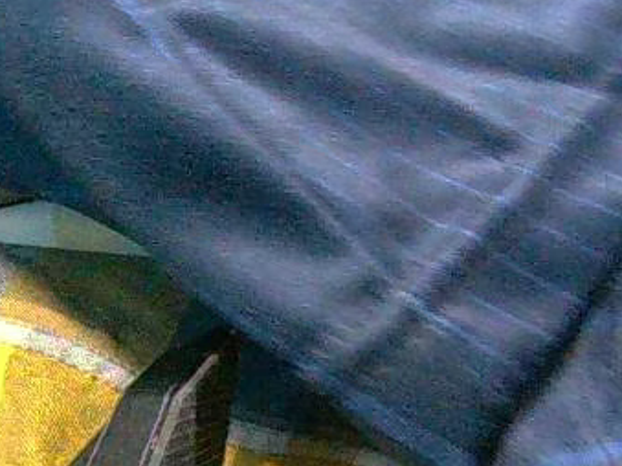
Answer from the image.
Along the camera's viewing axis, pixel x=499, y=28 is 12.4cm out.
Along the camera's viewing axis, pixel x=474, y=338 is 9.7cm out.
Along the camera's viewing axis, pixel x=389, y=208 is 10.2cm out.
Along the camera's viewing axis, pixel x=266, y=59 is 10.5cm out.
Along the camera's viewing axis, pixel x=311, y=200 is 9.5cm out.
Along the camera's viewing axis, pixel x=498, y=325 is 9.9cm out.
